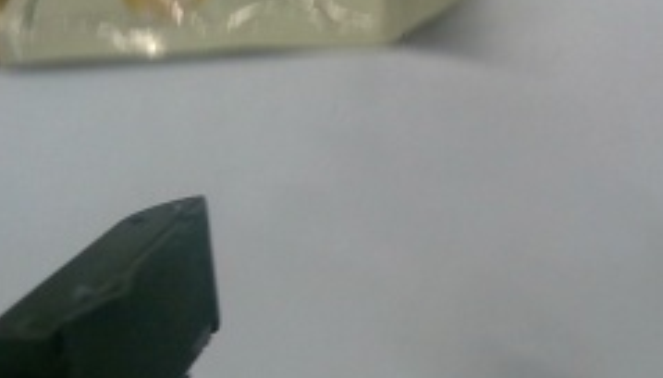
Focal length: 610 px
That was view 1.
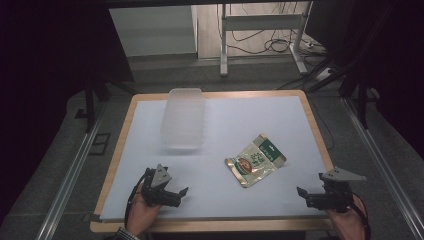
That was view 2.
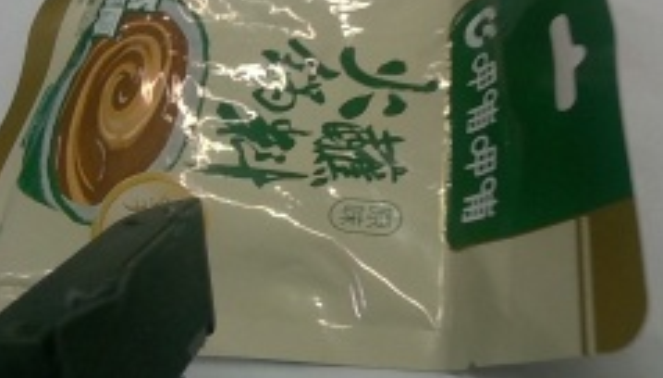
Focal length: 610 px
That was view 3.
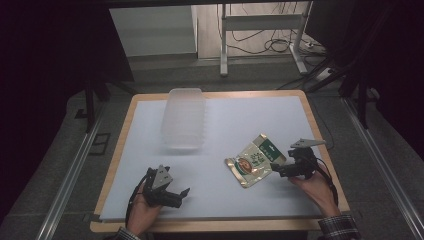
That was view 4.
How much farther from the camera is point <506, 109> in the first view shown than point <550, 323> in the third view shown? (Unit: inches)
2.9 inches
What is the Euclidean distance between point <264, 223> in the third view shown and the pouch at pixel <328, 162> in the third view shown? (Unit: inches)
~0.9 inches
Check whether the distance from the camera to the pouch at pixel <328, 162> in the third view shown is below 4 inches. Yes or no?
no
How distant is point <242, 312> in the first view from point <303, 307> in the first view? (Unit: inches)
~0.6 inches
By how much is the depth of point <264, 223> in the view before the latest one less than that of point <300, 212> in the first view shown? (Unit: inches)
1.0 inches
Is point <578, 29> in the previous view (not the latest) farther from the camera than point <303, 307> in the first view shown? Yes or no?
no
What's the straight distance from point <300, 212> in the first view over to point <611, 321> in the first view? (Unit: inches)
~3.5 inches
